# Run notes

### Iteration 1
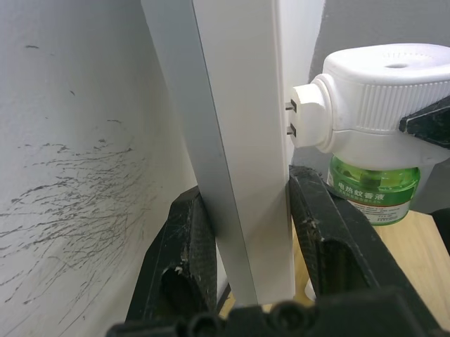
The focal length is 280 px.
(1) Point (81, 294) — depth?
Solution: 100 mm
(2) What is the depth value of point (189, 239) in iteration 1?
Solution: 69 mm

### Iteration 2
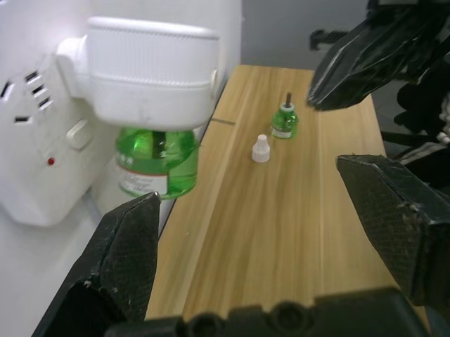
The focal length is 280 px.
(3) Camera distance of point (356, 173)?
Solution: 92 mm
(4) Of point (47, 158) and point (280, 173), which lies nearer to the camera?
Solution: Point (47, 158)
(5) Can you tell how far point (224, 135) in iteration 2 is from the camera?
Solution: 458 mm
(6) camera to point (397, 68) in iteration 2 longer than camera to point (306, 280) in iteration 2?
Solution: Nope
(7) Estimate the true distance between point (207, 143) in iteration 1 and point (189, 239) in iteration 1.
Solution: 25 mm
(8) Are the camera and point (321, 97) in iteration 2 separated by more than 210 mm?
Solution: Nope
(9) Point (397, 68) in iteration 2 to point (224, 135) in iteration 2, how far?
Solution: 331 mm
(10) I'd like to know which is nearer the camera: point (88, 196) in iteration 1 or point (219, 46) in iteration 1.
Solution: Point (219, 46) in iteration 1
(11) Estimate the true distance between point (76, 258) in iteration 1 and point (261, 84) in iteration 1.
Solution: 83 mm
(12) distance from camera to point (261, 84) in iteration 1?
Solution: 68 mm
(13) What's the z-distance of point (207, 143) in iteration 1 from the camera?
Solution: 74 mm
